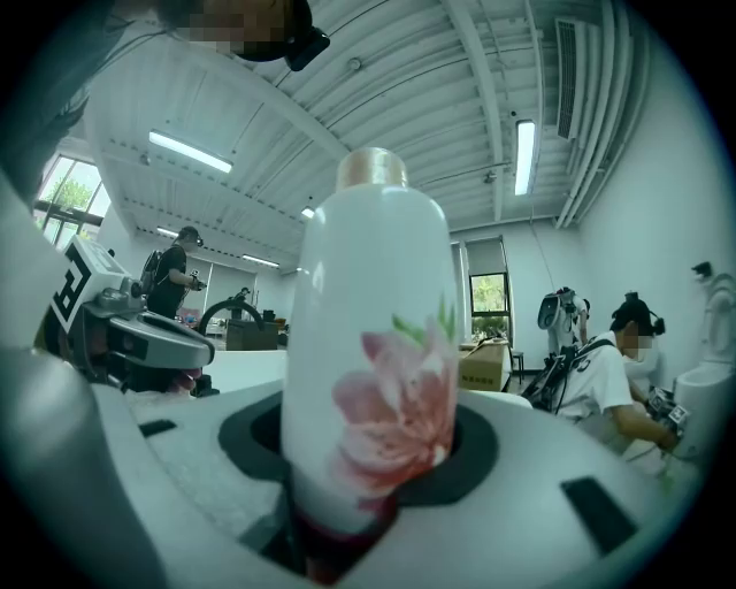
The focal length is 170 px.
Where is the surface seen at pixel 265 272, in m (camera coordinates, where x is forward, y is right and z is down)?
(6.291, -3.964, -0.873)

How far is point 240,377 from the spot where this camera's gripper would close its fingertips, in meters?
0.806

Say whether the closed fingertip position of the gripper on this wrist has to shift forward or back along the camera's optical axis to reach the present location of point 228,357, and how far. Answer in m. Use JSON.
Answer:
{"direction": "forward", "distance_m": 0.717}

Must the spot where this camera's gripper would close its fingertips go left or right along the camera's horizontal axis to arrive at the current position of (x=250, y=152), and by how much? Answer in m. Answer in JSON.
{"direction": "left", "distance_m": 1.444}

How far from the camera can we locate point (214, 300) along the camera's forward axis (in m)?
4.528

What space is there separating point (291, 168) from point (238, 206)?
137.4 cm

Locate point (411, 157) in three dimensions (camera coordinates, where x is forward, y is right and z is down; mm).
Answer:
(1779, 568, -1695)

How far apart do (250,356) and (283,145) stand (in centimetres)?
227.3

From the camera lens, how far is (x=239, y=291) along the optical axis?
513.7 cm

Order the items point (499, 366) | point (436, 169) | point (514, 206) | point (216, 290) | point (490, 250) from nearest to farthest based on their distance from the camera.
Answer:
point (499, 366) → point (436, 169) → point (514, 206) → point (490, 250) → point (216, 290)

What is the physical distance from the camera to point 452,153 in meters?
1.630

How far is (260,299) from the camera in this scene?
617.2 centimetres

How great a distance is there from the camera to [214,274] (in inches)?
177.50

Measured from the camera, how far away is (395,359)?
5.7 cm

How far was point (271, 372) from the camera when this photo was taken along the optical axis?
777mm

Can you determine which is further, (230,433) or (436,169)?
(436,169)

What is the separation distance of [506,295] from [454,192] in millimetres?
2003

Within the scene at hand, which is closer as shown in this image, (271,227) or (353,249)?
(353,249)

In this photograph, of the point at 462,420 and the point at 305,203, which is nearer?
the point at 462,420

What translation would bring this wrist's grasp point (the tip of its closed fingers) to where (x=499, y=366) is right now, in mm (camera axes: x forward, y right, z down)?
(1332, 1383, 688)

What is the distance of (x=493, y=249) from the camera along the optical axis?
2824 millimetres

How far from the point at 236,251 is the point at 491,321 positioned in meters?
6.687

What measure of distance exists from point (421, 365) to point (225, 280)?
6.618m

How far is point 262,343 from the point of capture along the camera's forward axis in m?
1.860

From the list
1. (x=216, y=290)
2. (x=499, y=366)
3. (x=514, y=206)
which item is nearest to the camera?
(x=499, y=366)

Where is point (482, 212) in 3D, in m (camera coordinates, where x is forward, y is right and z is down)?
(2.616, 2.119, -1.481)

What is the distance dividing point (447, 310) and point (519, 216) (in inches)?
146.22
